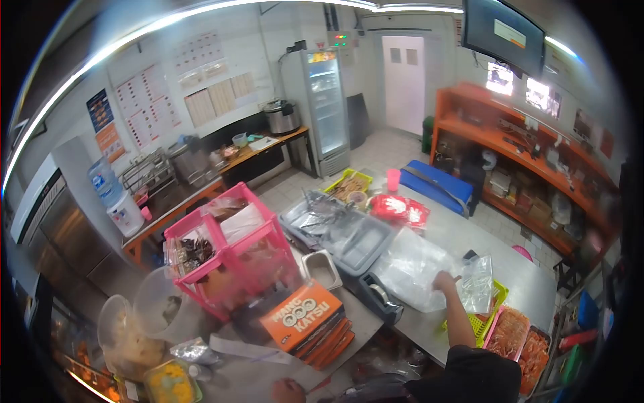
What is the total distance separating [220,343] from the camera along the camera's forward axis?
0.552 metres

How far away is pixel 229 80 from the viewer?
1699 mm

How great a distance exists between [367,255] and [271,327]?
0.474m

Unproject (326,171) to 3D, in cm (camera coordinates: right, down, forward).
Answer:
(9.1, -43.5, 244.7)

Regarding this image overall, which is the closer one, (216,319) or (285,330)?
(285,330)

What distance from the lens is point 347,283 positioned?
0.735 m

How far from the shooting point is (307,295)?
467mm

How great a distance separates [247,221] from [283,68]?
1963 millimetres

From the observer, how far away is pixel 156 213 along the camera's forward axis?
1315 mm

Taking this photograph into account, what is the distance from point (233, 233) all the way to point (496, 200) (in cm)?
236.9

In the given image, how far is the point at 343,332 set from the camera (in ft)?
1.719

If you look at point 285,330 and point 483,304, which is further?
point 483,304

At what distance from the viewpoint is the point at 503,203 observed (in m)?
1.524

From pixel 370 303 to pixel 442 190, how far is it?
0.808m

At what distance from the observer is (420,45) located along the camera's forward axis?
2.085m

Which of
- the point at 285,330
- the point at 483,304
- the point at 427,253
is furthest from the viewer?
the point at 427,253

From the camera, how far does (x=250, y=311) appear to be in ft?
2.122

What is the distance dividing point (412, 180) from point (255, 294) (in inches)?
40.00

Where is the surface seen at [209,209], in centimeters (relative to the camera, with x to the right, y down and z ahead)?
(-38.5, 0.5, 65.8)

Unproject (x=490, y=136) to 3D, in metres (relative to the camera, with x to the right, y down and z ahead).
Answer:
(1.882, -0.779, 1.575)

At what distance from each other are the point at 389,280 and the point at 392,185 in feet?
1.903

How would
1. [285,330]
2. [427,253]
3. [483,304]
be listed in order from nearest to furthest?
1. [285,330]
2. [483,304]
3. [427,253]

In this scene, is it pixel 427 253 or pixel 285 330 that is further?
pixel 427 253
